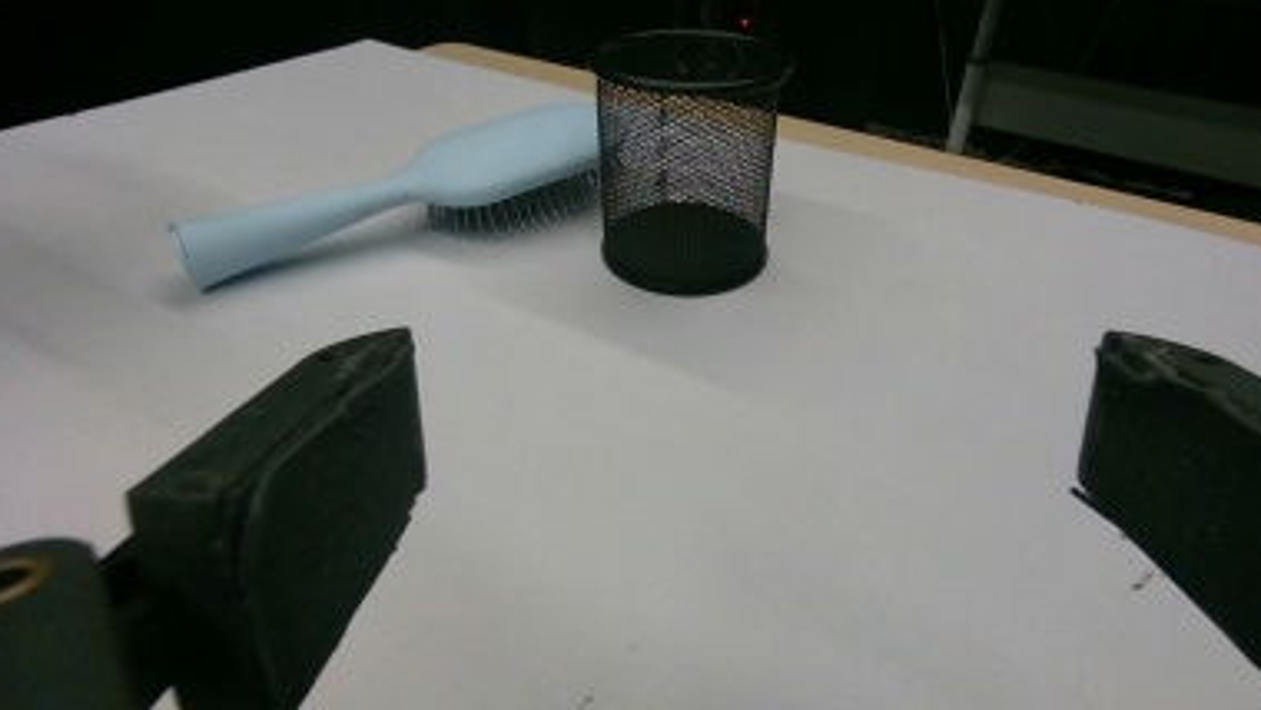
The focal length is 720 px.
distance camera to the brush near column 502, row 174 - 354 millimeters
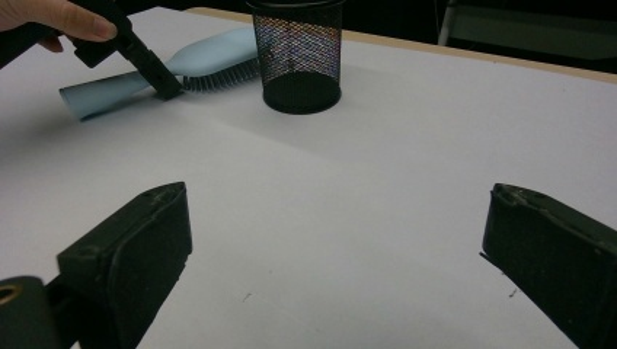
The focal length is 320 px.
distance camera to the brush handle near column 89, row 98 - 300 millimeters
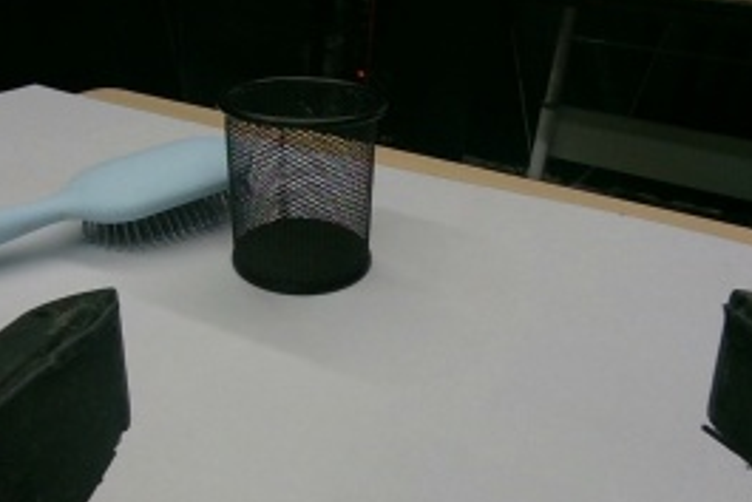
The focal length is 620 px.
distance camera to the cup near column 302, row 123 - 289 millimeters
